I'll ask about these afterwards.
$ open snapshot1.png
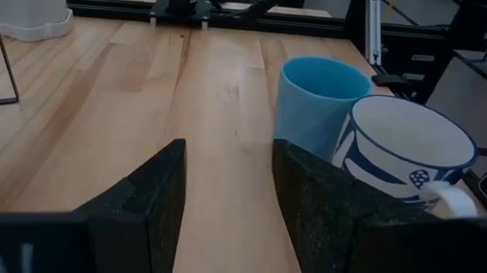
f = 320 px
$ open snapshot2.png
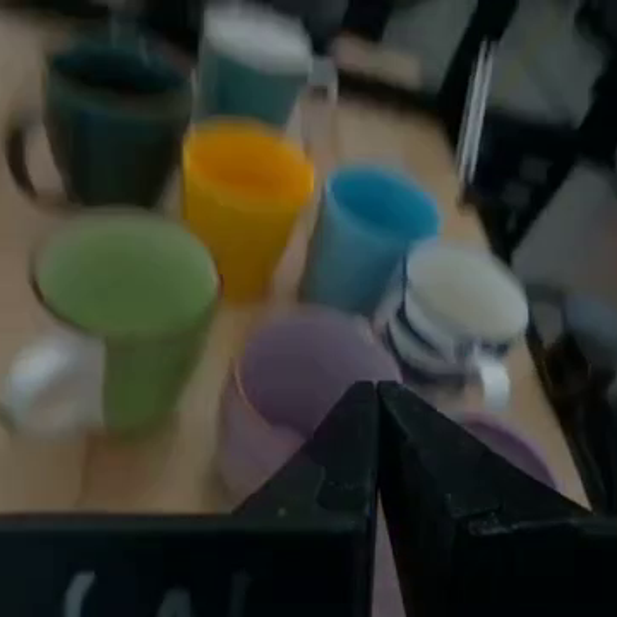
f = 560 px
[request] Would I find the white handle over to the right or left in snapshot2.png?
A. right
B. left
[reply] B
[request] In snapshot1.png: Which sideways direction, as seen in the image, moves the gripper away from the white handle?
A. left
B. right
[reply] A
